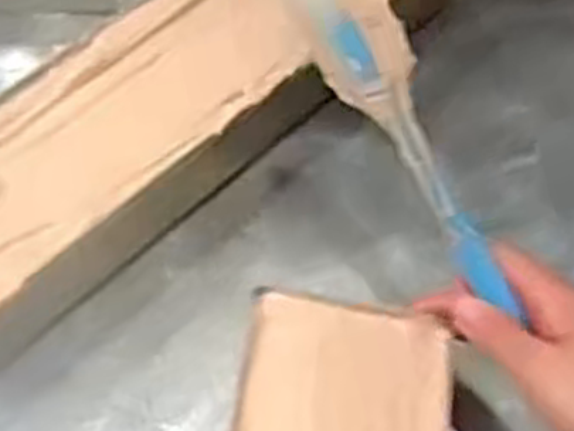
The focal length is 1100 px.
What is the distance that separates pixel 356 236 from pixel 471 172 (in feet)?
0.290

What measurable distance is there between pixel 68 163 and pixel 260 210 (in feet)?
0.415

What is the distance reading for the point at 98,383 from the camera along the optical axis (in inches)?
22.82

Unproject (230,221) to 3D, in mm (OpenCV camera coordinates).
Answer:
(-33, 3, 649)

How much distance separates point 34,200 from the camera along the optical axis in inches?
22.29

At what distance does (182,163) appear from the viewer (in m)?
0.592

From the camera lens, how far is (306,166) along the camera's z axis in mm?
670

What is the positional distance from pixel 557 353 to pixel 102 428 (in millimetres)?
234

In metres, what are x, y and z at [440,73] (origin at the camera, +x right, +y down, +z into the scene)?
(0.097, -0.090, 0.694)

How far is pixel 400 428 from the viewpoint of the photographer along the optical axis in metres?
0.516

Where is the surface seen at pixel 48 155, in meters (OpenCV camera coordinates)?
(-0.125, -0.032, 0.580)

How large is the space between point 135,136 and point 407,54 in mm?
172

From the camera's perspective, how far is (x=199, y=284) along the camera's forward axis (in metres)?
0.620

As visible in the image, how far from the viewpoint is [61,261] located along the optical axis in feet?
1.825

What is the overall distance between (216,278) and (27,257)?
115mm

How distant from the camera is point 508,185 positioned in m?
0.665

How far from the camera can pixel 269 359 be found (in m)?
0.526

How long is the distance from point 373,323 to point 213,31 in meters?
0.199
